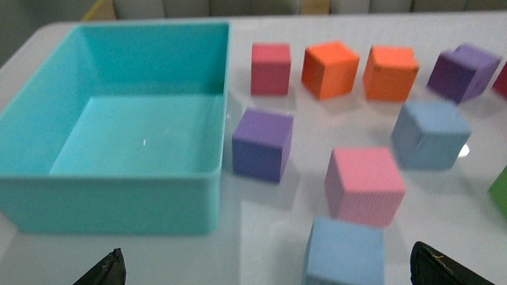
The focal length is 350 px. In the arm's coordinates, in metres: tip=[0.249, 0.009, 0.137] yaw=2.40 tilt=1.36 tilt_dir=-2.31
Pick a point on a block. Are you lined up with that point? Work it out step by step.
Block: pixel (344, 259)
Spot straight below the gripper: below the image
Gap right in the image: about 0.088 m
Gap up in the image: about 0.101 m
Image right, in the arm's axes = (cos(yaw), sin(yaw)) = (cos(2.40), sin(2.40)) = (-0.737, 0.675)
Image up, in the arm's axes = (-sin(yaw), cos(yaw)) = (-0.675, -0.737)
Move = gap right * image right + gap up * image up = 0.088 * (-0.737, 0.675) + 0.101 * (-0.675, -0.737) = (-0.133, -0.015) m
Target = tip + move = (0.249, 0.009) + (-0.133, -0.015) = (0.116, -0.006) m
Length of the move = sqrt((-0.133)^2 + (-0.015)^2) = 0.134 m
Lined up (within 0.02 m)? 0.134 >= 0.02, so no
